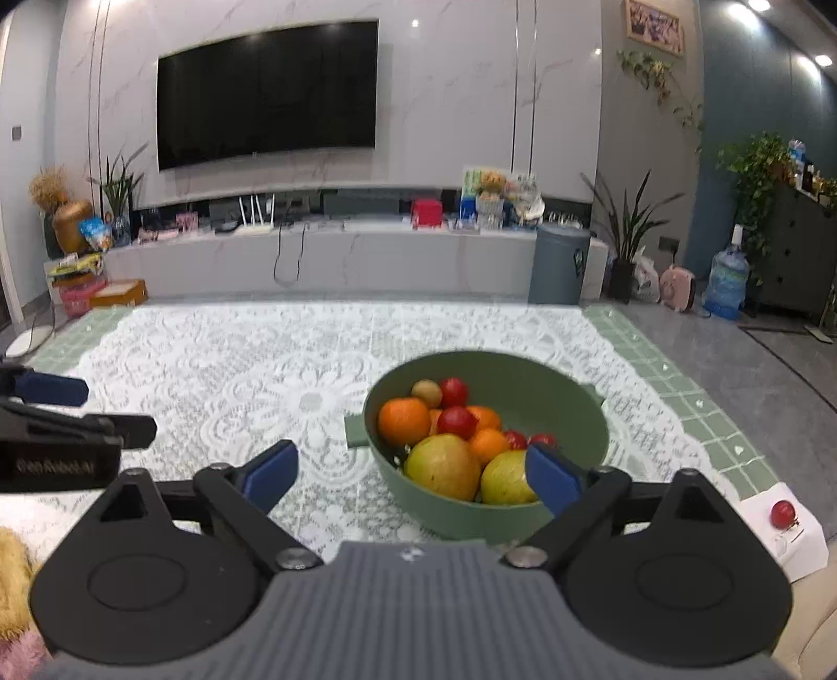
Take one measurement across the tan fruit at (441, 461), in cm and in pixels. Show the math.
Actual size ≈ 5.6 cm
Edges: (412, 448), (479, 479)
Size in the image = sqrt((479 - 412)^2 + (479 - 448)^2) = 74 px
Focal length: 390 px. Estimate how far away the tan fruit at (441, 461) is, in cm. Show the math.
Distance = focal length * actual size / size in the image = 390 * 5.6 / 74 = 29.5 cm
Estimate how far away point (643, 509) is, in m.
0.078
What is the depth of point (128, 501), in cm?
6.8
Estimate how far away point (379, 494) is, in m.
0.323
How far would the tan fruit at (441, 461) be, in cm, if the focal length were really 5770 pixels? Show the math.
Distance = focal length * actual size / size in the image = 5770 * 5.6 / 74 = 436.6 cm
